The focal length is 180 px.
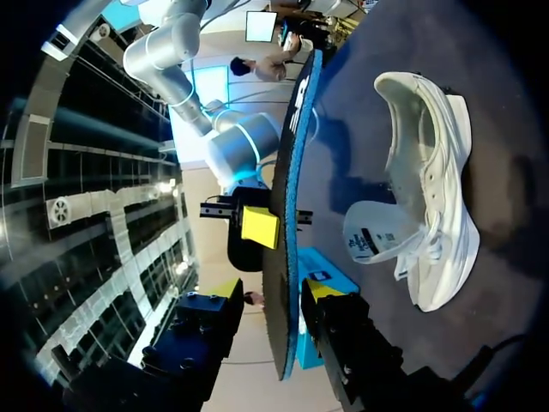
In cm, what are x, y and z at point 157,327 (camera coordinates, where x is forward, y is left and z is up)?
(394.7, 363.6, -368.6)

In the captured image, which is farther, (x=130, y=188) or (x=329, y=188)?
(x=130, y=188)

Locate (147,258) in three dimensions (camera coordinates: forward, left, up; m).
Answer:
(4.425, 3.836, -1.478)

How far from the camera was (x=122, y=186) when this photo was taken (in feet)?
11.889

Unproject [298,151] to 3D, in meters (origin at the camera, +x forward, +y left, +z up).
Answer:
(0.085, -0.013, 0.029)

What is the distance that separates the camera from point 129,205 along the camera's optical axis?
12.928 feet

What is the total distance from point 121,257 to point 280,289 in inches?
205.07

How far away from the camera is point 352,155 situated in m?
0.402

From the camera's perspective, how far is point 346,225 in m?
0.157

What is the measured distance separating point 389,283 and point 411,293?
124 millimetres

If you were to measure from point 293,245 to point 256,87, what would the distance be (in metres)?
2.061

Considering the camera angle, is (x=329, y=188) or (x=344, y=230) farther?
(x=329, y=188)

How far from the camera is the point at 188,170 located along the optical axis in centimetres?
214.6

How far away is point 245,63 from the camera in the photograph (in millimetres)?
1390

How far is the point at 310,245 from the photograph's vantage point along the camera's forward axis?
29.99 inches

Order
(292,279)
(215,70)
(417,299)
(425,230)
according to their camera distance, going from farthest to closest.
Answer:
1. (215,70)
2. (417,299)
3. (425,230)
4. (292,279)

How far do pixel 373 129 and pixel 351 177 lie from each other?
143mm

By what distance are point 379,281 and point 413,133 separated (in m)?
0.292

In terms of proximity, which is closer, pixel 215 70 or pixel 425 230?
pixel 425 230

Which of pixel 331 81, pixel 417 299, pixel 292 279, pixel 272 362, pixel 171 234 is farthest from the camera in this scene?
pixel 171 234

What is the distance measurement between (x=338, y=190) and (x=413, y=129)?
0.340 m

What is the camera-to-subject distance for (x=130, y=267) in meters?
3.625

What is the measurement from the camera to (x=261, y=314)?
2.166m
